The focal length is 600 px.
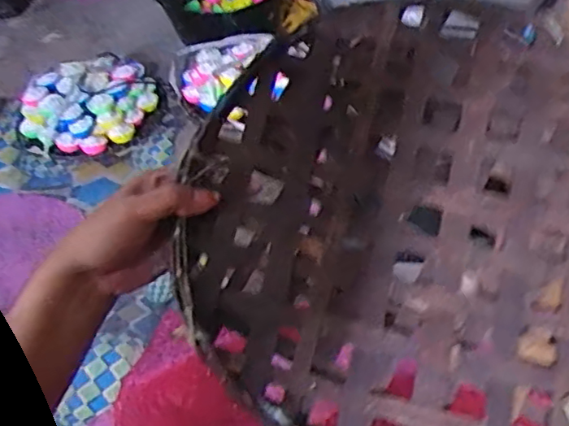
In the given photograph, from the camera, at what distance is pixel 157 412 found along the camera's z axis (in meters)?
0.911

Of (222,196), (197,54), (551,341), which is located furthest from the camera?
(197,54)

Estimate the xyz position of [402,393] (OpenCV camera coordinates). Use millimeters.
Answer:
(71, 108, 358)

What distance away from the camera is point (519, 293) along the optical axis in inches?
14.85

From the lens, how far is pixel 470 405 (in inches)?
13.89

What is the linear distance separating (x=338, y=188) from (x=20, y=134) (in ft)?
3.760

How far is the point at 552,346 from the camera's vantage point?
36.5cm

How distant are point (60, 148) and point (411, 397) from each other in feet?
3.837

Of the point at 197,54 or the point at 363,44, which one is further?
the point at 197,54

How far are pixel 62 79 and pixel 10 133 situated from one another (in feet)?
0.562

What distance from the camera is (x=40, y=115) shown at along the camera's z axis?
1.340 meters

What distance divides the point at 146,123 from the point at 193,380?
2.244ft

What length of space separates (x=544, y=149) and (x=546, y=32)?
0.089 meters

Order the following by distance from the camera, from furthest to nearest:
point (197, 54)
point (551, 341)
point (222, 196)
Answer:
point (197, 54) → point (222, 196) → point (551, 341)

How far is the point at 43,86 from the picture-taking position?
4.555 ft

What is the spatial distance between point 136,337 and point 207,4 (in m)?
1.091

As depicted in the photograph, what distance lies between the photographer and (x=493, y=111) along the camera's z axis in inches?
16.60

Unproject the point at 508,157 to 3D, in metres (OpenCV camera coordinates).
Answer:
(0.154, -0.038, 0.413)

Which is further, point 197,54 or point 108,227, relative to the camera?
point 197,54

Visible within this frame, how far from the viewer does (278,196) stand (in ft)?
1.356

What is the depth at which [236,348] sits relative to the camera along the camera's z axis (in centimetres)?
37.0

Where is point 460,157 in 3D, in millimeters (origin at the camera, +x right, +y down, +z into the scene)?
(121, -38, 412)

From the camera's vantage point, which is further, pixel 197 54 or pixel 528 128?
pixel 197 54
